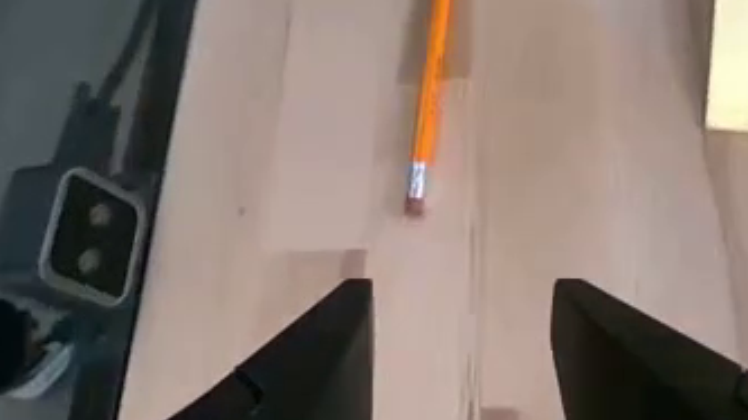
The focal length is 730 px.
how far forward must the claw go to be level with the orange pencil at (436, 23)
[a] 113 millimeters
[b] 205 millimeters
b
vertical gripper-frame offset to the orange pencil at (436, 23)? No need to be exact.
12 millimeters up
